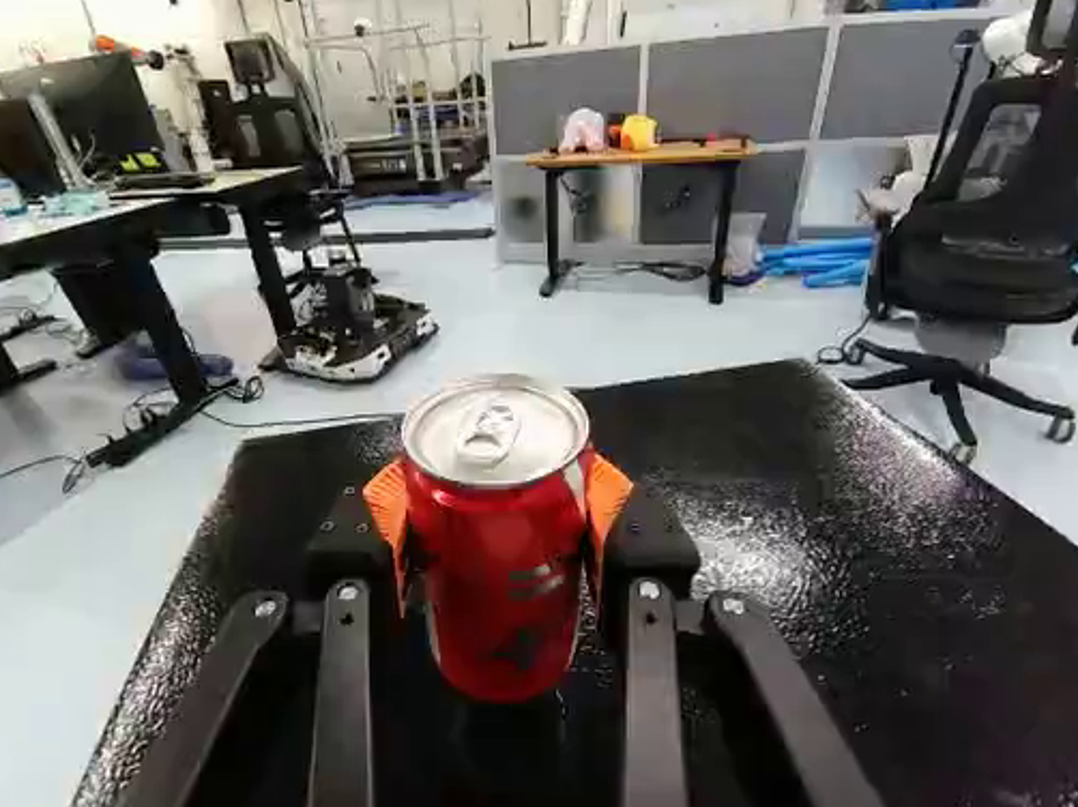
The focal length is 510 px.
Does the silver lid measure less than 0.9 in from side to side? -> no
